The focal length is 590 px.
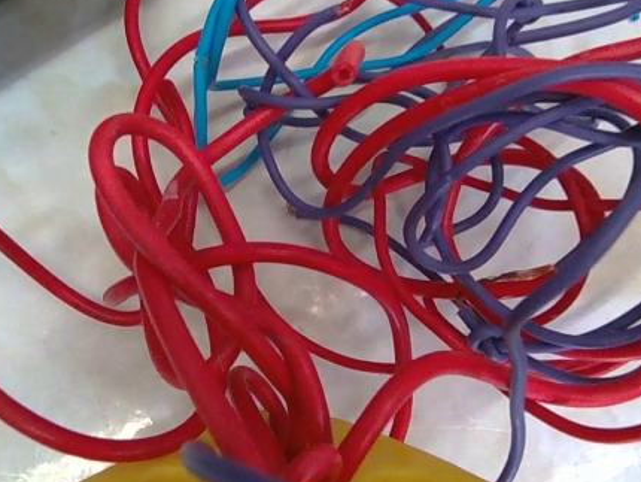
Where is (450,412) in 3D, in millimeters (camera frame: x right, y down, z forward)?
(24, 32, 111)

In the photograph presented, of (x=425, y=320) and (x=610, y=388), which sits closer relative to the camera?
(x=610, y=388)

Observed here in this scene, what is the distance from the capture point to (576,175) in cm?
10.5

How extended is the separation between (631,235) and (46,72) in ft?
0.404

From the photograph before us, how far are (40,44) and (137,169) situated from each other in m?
0.038

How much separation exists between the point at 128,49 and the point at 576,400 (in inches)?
3.98

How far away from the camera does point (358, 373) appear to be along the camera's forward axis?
109 mm

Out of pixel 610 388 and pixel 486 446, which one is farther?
pixel 486 446

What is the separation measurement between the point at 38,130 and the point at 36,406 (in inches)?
2.00

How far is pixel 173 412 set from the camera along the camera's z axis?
10.2 cm

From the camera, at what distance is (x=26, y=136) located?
0.107m

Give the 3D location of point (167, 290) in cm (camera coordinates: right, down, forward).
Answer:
(-1.7, 0.5, 6.5)

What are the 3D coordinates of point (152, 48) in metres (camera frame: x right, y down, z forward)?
(-0.034, -0.039, 0.116)

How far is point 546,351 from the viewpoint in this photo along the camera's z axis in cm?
9.3

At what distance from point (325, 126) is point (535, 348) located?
0.047 metres

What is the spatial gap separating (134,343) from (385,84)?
2.45 inches

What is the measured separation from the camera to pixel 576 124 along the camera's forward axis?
88mm

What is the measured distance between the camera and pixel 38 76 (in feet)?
0.362

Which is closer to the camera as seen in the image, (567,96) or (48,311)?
(567,96)

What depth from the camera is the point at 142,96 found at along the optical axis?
0.103 meters

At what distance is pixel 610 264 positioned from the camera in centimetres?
12.3
